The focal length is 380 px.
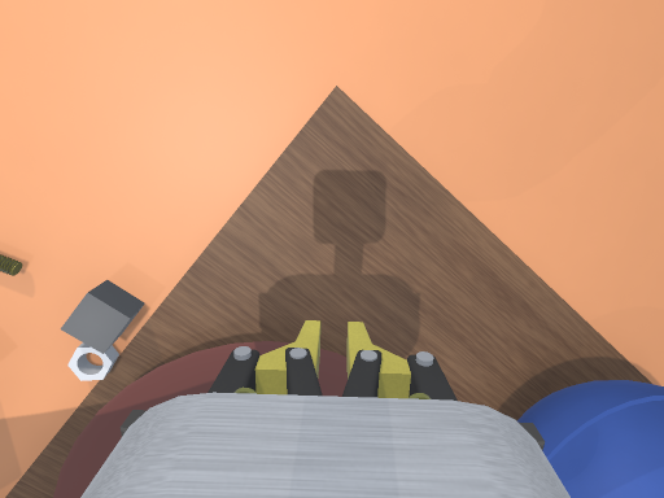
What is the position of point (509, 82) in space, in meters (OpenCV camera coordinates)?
(0.103, -0.097, 0.223)

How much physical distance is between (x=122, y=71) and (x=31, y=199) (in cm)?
8.1

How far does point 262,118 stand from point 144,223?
0.086 m

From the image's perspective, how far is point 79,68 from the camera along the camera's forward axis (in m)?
0.190

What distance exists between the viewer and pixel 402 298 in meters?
0.237

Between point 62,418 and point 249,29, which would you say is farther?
point 62,418

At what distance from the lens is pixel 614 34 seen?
0.227m

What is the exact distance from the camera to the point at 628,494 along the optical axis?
0.895 ft

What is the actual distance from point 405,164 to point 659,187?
0.176m

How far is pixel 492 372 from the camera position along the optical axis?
0.846 ft

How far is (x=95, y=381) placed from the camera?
0.221 meters

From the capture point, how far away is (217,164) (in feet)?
0.682

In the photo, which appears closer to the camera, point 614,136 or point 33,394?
point 33,394

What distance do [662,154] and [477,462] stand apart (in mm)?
287

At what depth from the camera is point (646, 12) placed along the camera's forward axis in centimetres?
22.8

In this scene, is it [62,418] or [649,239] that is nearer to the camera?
[62,418]

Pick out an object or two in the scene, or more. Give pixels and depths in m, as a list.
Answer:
- nut [90, 368]: 0.212 m
- bowl [607, 445]: 0.278 m
- cube [103, 315]: 0.191 m

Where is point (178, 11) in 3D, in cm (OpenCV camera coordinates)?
(-7.7, -11.9, 19.1)
